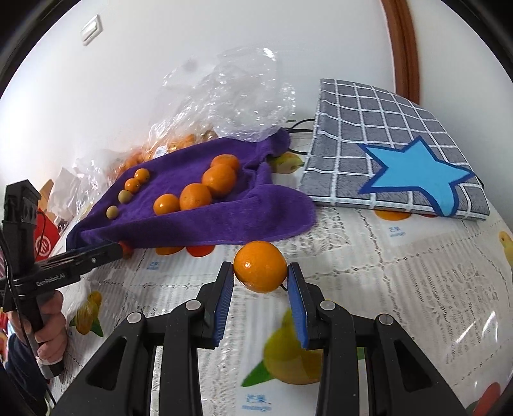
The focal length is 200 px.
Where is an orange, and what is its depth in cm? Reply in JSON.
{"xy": [259, 263], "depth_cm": 10.9}
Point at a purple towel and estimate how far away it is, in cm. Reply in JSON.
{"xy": [259, 210], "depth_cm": 16.8}
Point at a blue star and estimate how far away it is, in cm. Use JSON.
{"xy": [412, 168], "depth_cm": 17.3}
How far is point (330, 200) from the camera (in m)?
0.180
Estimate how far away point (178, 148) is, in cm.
40.6
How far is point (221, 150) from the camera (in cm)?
33.5
